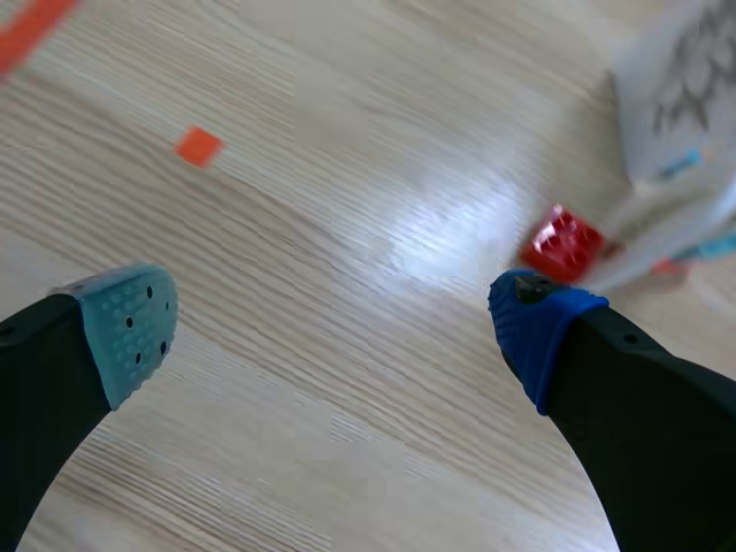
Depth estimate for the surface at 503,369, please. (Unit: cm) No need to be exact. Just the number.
25

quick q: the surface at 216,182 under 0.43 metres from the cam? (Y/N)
Y

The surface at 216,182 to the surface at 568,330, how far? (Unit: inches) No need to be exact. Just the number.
8

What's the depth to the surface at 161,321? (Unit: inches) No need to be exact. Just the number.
5

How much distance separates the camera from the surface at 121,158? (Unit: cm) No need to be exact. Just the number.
24

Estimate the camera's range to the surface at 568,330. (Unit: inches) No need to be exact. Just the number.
4

